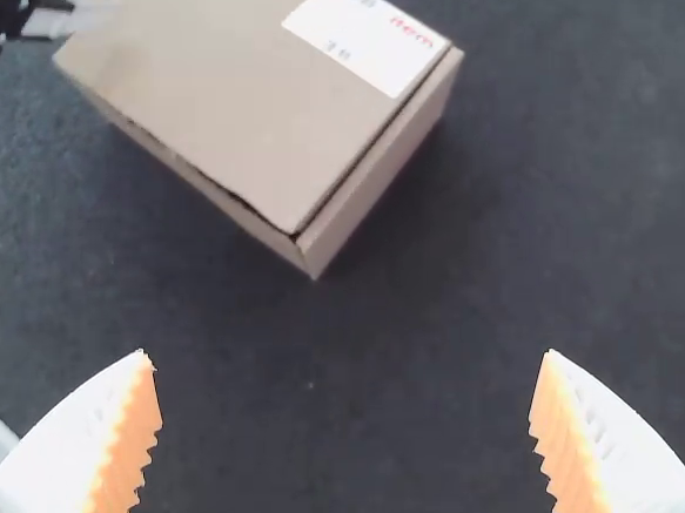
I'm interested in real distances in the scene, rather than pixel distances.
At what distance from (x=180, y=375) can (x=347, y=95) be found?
0.187 m

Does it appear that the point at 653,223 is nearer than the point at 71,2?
No

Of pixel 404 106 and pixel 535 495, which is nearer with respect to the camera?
pixel 404 106

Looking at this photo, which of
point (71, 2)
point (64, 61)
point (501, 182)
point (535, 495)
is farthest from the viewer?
point (501, 182)

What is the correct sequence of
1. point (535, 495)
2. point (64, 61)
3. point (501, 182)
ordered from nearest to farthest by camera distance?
point (64, 61) < point (535, 495) < point (501, 182)

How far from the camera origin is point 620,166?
38.2cm

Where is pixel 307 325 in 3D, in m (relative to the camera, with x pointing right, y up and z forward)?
(-0.020, -0.039, 0.366)

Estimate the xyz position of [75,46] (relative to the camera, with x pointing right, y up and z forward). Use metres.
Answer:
(-0.141, 0.113, 0.300)

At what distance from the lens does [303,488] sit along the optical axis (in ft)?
1.146

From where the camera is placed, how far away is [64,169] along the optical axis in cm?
38.5

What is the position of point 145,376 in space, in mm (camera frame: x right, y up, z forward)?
(-43, -26, 134)

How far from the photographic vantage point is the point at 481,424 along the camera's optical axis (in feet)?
1.164

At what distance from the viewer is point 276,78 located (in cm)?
28.8

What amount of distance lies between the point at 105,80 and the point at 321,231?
0.441ft

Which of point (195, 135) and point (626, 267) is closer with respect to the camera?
point (195, 135)

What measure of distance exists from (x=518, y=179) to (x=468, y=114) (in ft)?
0.167

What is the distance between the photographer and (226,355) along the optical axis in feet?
1.193

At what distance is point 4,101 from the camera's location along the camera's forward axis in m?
0.395

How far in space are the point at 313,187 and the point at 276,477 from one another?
6.87 inches

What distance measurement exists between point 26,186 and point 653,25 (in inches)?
18.24

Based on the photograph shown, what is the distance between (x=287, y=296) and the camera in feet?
1.212

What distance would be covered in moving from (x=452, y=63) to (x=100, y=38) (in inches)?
7.17

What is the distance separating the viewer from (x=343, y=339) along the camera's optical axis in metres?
0.365
